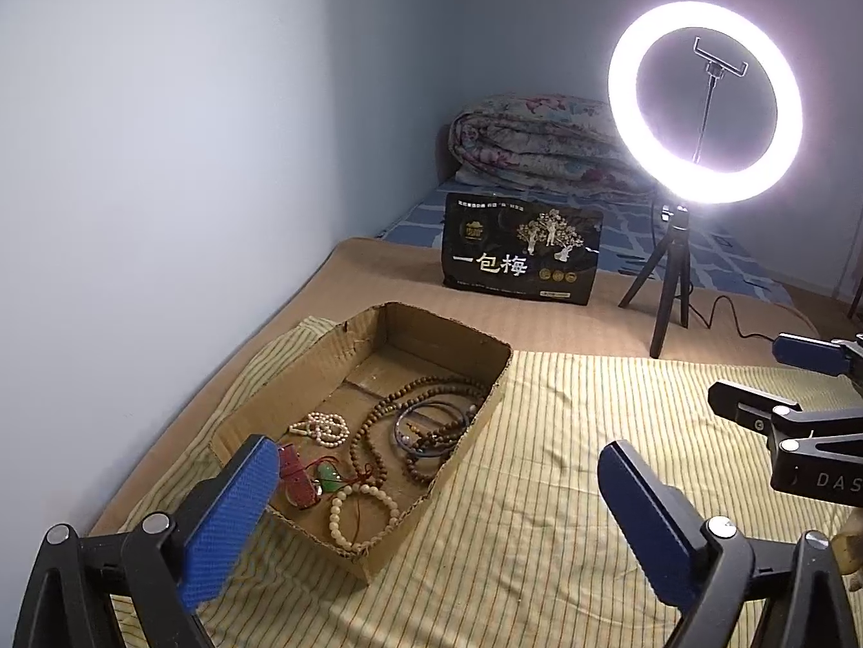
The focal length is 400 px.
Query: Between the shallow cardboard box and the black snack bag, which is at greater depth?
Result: the black snack bag
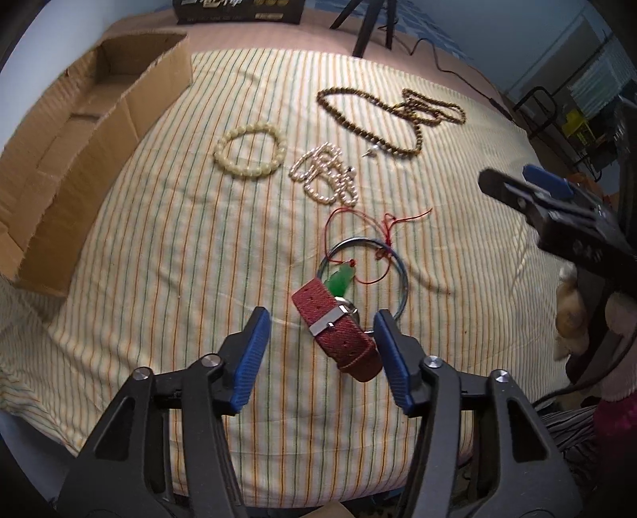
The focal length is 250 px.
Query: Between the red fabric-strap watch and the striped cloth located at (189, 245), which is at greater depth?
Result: the striped cloth
